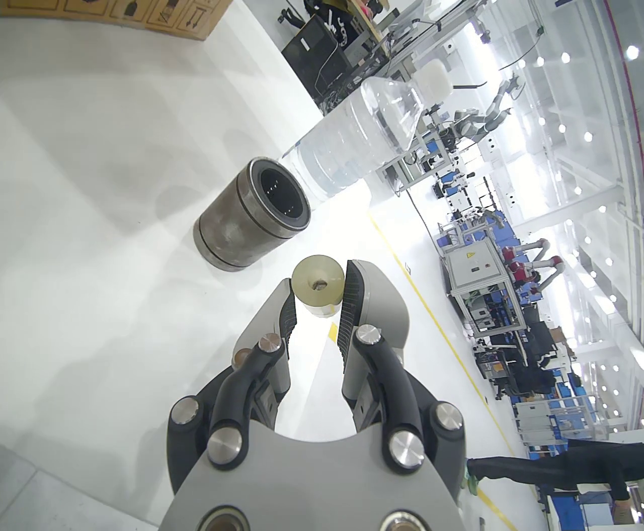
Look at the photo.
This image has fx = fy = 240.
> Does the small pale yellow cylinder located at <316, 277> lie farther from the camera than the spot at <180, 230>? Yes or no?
no
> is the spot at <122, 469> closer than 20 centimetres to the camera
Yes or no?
yes
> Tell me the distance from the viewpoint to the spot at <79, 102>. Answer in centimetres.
14.0
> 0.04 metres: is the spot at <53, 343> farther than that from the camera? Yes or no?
yes
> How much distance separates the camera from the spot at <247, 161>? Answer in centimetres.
24.3
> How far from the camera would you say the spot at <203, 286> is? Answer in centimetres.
16.3
